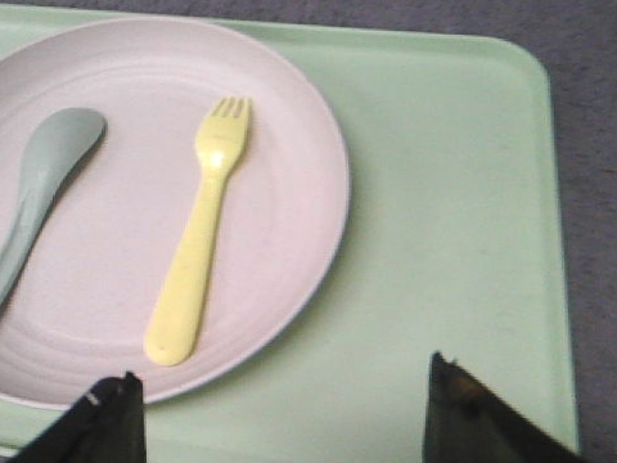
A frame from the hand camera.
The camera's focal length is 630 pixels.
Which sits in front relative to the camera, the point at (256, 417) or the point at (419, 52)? The point at (256, 417) is closest.
